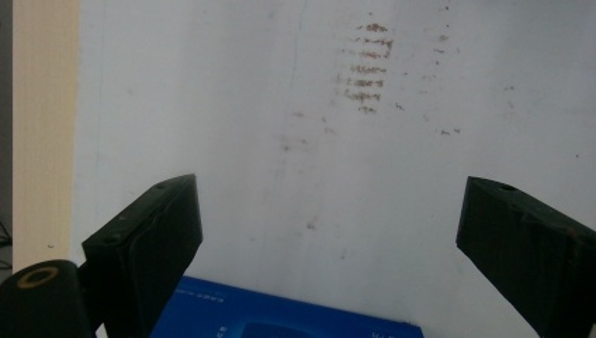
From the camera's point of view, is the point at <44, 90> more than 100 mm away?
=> Yes
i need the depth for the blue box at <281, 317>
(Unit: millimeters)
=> It's roughly 274 mm from the lens.
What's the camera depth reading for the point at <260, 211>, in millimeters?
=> Looks like 288 mm.
